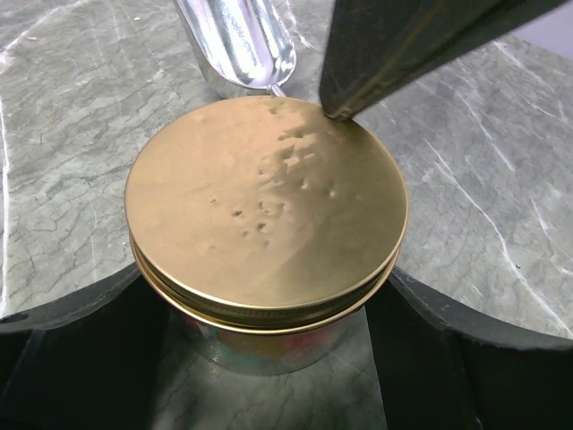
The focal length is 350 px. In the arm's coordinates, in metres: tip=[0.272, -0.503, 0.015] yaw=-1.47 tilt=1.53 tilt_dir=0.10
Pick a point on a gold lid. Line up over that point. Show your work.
Gold lid: pixel (265, 205)
Where the gripper would land: (271, 258)
Offset right in the image ≈ -0.005 m
Offset up in the image ≈ -0.016 m (measured parallel to the ground, though from here the point appears above the landing spot)
Image right, in the arm's axes = (cos(yaw), sin(yaw)) = (cos(-1.47), sin(-1.47)) = (0.101, -0.995)
Image up, in the arm's axes = (-sin(yaw), cos(yaw)) = (0.995, 0.101)
Move = offset right × image right + offset up × image up = -0.005 × (0.101, -0.995) + (-0.016) × (0.995, 0.101) = (-0.016, 0.003) m
Goal = tip + move = (0.272, -0.503) + (-0.016, 0.003) = (0.256, -0.500) m
Length of the move = √((-0.016)² + 0.003²) = 0.016 m
Already lined up (within 0.02 m)? 0.016 < 0.02, so yes
